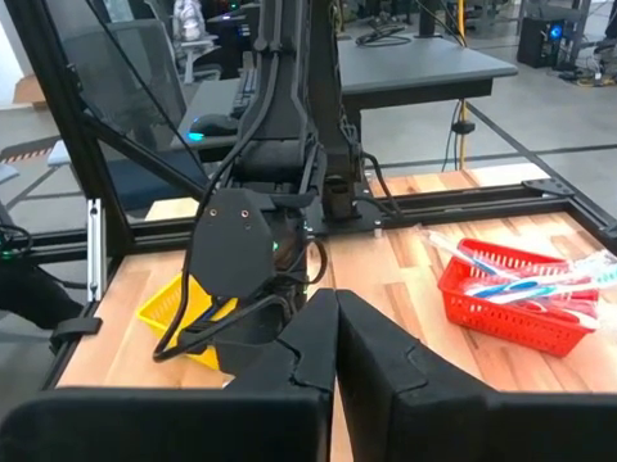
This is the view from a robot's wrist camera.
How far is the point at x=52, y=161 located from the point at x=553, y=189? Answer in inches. approximately 68.5 inches
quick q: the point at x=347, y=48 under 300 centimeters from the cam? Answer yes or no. yes
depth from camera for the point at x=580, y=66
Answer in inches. approximately 171.5 inches
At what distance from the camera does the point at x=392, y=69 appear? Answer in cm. approximately 97.9 centimeters
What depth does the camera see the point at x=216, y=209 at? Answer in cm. approximately 28.9 centimeters
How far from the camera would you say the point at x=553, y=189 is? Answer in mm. approximately 698 millimeters
